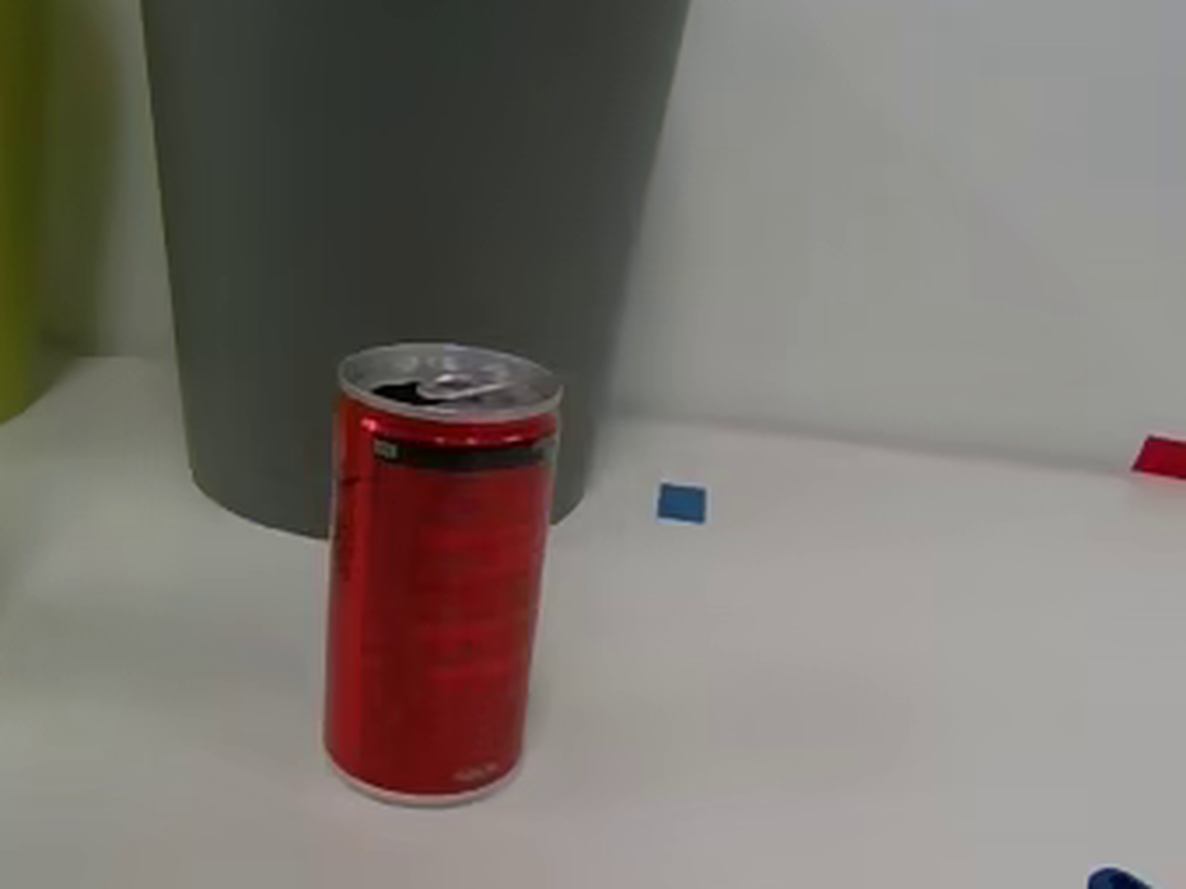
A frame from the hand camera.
### Would someone who claims the gray bin at pixel [355, 85] lies left of the image centre be mistaken?
no

### Does dragging the gray bin at pixel [355, 85] rightward take it away from the middle of the image?
no

